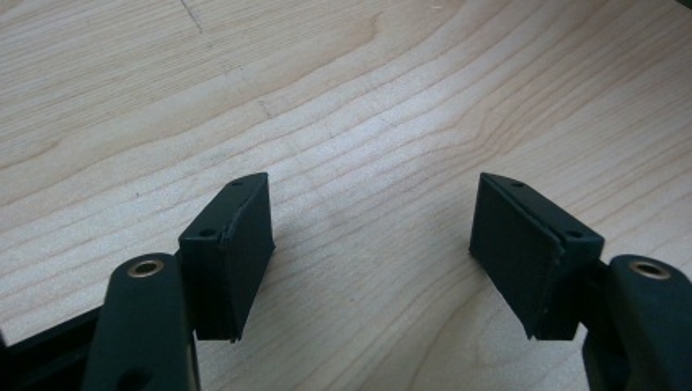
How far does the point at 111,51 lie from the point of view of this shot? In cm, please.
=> Approximately 14.7 centimeters.
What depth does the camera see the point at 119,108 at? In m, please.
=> Approximately 0.133 meters.
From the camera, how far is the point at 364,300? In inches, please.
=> Approximately 4.0 inches.
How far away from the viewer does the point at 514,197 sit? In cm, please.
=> Approximately 8.2 centimeters.
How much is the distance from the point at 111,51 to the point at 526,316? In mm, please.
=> Approximately 177 millimeters.
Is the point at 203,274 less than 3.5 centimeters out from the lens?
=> No.
